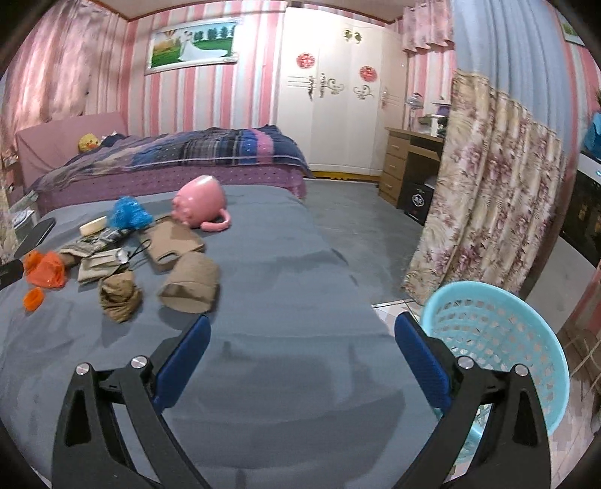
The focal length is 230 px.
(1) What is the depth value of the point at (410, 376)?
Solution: 0.160 metres
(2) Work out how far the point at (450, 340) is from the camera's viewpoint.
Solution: 0.293 metres
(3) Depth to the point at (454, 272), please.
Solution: 0.805 metres
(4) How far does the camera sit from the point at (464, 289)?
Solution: 0.258 metres
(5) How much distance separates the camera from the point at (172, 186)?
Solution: 1.105 metres
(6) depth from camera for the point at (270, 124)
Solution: 2.787 metres
